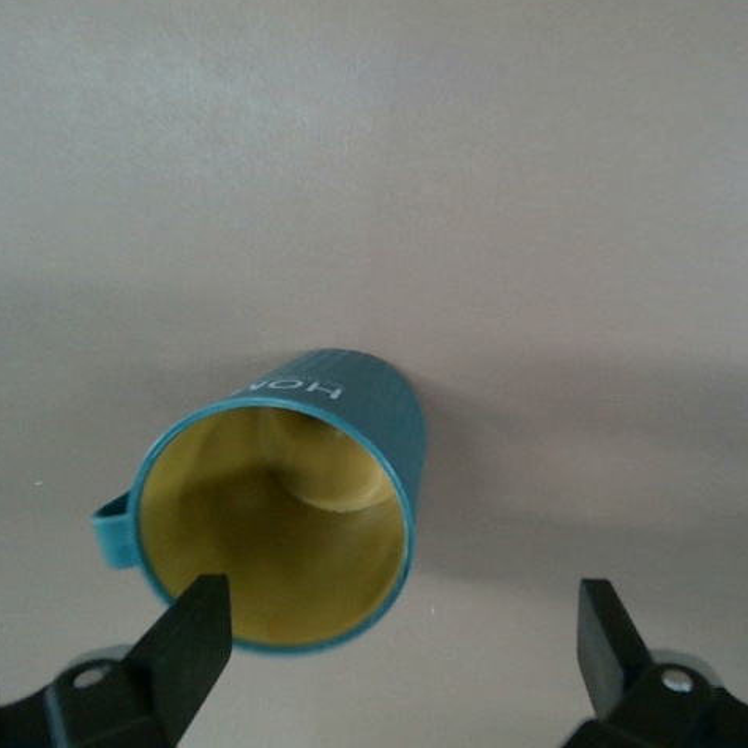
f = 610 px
Prompt: If the cup rolls and bumps the handle, does the handle get pushed right or left as the camera sees it?
Response: Left.

Prompt: Suppose an object were set at the exact midpoint of the handle and the cup. Would it show up left of the handle in the image?
Response: No.

